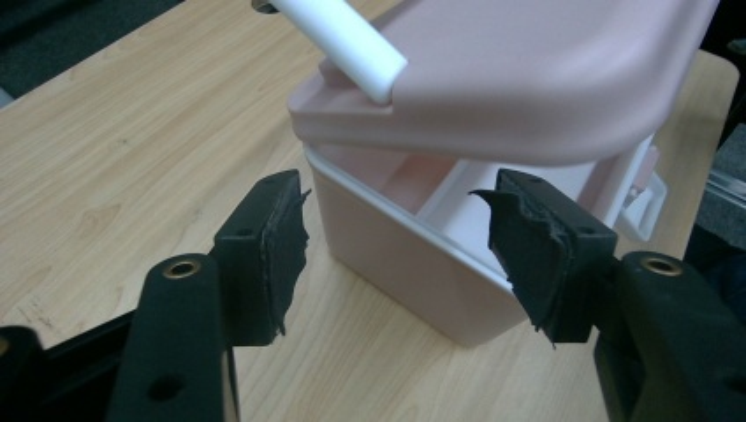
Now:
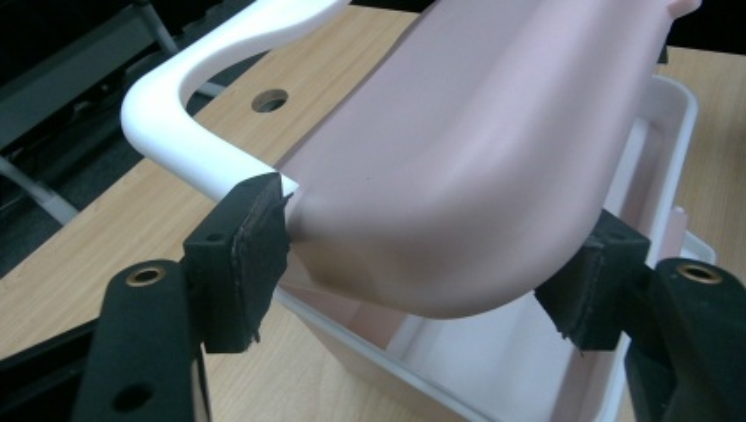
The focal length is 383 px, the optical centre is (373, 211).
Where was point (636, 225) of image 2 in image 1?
[614, 161]
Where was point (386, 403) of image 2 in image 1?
[369, 292]
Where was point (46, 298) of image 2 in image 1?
[17, 159]
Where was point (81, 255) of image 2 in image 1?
[57, 123]
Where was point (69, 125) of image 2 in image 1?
out of view
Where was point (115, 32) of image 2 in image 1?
out of view
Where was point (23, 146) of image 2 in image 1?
out of view
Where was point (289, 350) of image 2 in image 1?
hidden
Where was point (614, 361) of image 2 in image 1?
hidden
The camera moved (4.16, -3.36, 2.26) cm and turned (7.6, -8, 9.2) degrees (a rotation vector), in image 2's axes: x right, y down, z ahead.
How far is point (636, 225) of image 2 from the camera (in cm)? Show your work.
Match in image 1: (614, 161)
Lens distortion: small
With the camera's turn undone = (614, 161) rotated by (-7.6, 8, -9.2) degrees = (683, 164)
Parallax in y = 164 - 225 = -61 px
Pixels from centre = 164 - 211 = -47 px
Depth = (focal length × move down - pixels from centre × move ahead) / parallax = (383 × (-3.36) - (-47) × 2.26) / (-61) = (-1286.88 - (-106.22)) / (-61) = -1180.66 / (-61) = 19.4 cm
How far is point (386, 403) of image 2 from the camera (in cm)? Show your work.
Match in image 1: (369, 292)
Lens distortion: small
With the camera's turn undone = (369, 292) rotated by (-7.6, 8, -9.2) degrees = (441, 343)
Parallax in y = 343 - 403 = -60 px
Pixels from centre = 343 - 211 = 132 px
Depth = (focal length × move down - pixels from centre × move ahead) / parallax = (383 × (-3.36) - 132 × 2.26) / (-60) = (-1286.88 - 298.32) / (-60) = -1585.2 / (-60) = 26.4 cm
